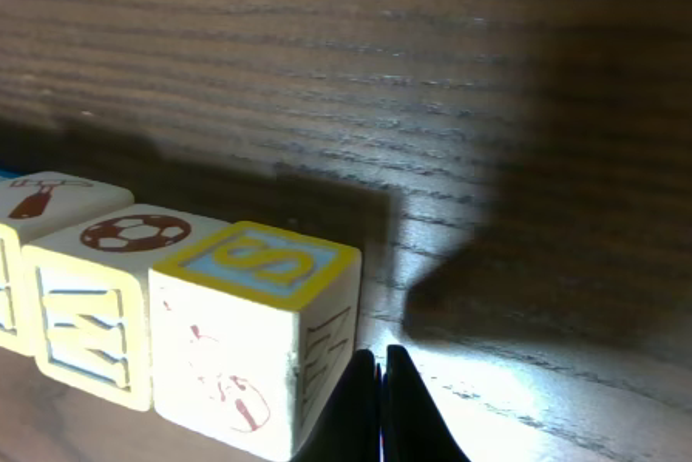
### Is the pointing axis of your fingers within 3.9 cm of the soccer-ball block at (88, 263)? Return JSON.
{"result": false}

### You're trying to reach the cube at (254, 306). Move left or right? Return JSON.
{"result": "left"}

